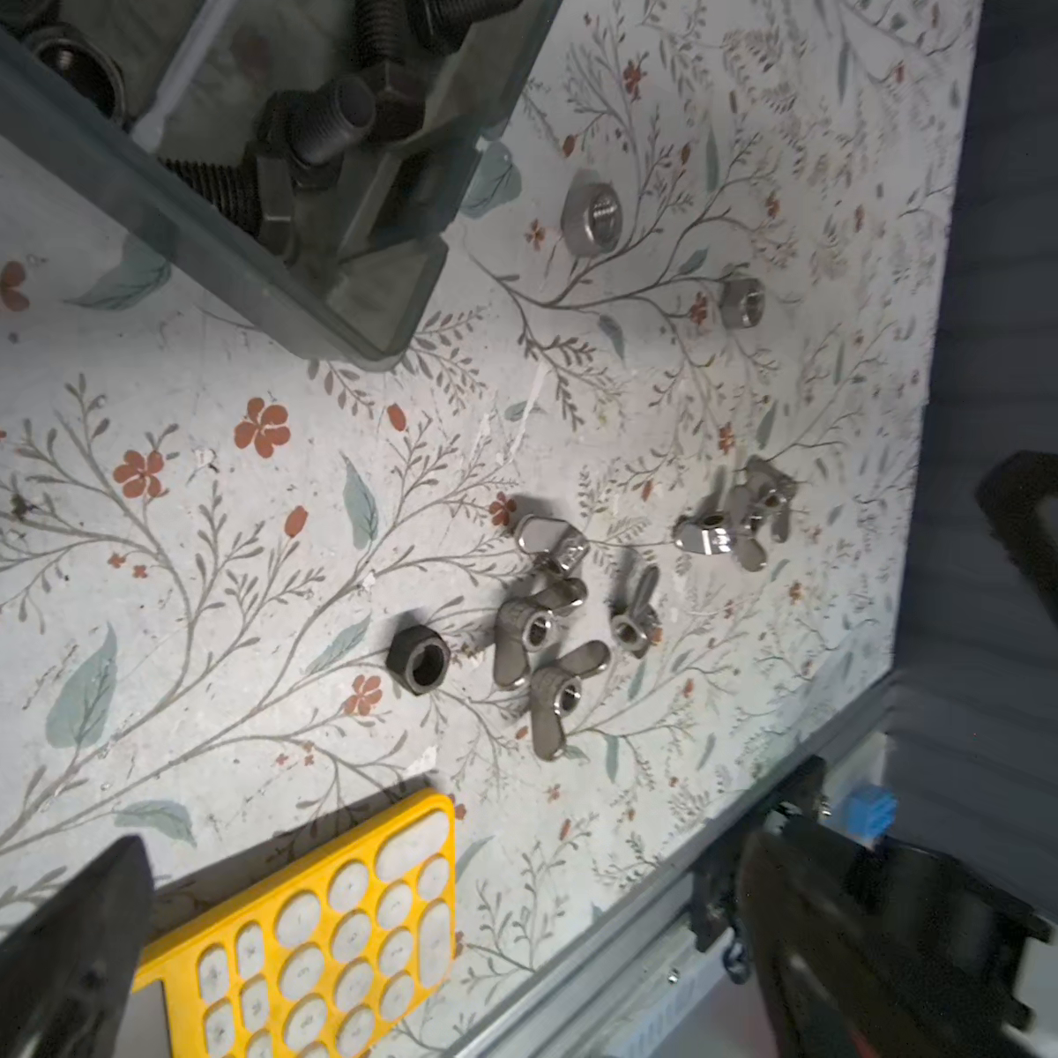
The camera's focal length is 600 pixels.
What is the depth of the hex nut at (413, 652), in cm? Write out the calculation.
Real size ≈ 2.5 cm
Edges: (395, 635), (443, 682)
Size in the image = √((443 - 395)² + (682 - 635)²) = 67 px
Distance = focal length · real size / size in the image = 600 · 2.5 / 67 = 22.4 cm
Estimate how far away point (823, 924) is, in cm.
7.5
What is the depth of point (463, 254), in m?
0.215
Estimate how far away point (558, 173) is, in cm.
23.7
